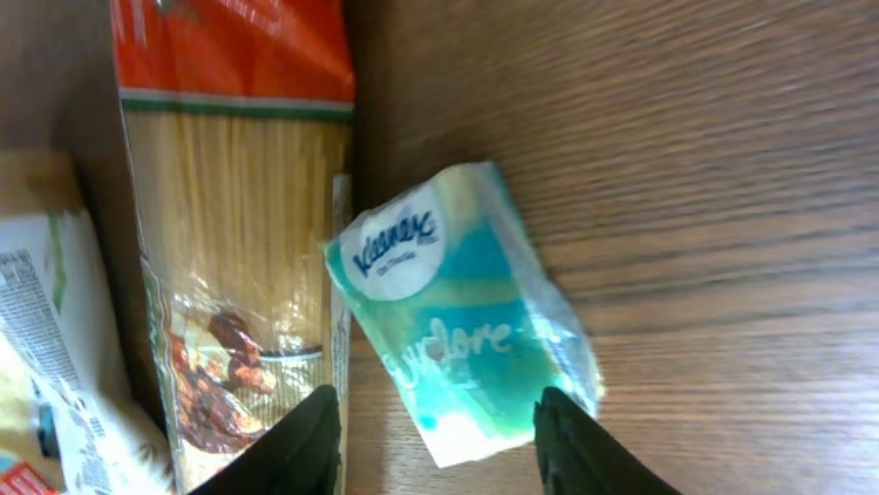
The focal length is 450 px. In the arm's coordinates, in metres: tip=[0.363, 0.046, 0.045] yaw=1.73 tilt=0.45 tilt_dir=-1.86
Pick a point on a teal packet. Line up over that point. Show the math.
Teal packet: pixel (469, 321)
Going straight down, the gripper lands at: (471, 360)
Offset right in the image ~ 0.000 m
Offset up in the image ~ 0.010 m
Image right, in the arm's axes = (cos(yaw), sin(yaw)) = (cos(1.73), sin(1.73)) = (-0.159, 0.987)
Image up, in the arm's axes = (-sin(yaw), cos(yaw)) = (-0.987, -0.159)
Move = offset right * image right + offset up * image up = 0.000 * (-0.159, 0.987) + 0.010 * (-0.987, -0.159) = (-0.010, -0.002) m
Goal = tip + move = (0.363, 0.046) + (-0.010, -0.002) = (0.353, 0.044) m
Length of the move = sqrt((-0.010)**2 + (-0.002)**2) = 0.010 m
Lined up already (within 0.02 m)? 0.010 < 0.02, so yes
